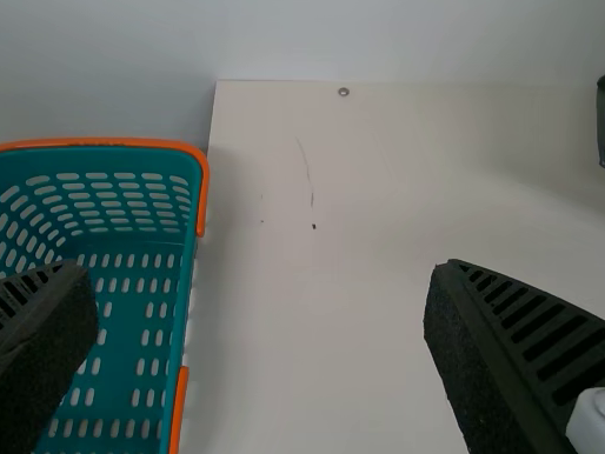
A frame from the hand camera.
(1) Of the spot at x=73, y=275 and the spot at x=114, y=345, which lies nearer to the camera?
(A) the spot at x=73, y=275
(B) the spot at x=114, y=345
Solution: A
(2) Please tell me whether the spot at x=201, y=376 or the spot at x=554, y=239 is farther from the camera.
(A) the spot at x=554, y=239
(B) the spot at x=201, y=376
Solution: A
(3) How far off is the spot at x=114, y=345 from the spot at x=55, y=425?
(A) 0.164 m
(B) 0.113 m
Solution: B
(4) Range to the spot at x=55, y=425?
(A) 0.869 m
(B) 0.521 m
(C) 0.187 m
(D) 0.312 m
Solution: B
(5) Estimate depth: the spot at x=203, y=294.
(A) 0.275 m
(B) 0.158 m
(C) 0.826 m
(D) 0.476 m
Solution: D
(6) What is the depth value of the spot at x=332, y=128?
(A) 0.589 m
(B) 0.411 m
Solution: A
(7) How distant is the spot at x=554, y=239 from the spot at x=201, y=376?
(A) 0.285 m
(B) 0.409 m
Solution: B
